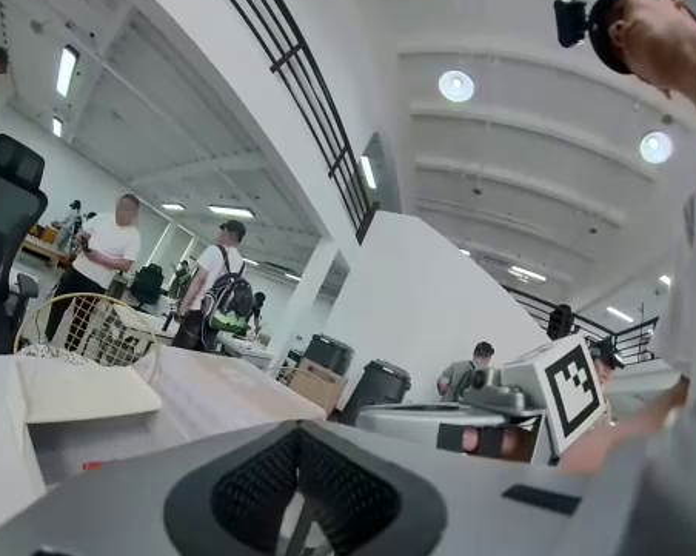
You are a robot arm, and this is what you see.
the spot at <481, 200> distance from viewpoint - 5964 millimeters.
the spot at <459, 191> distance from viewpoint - 6082 millimeters.
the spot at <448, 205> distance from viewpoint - 6492 millimeters.
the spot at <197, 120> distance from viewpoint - 2114 millimeters.
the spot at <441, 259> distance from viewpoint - 3789 millimeters.
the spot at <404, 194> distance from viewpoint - 5870 millimeters.
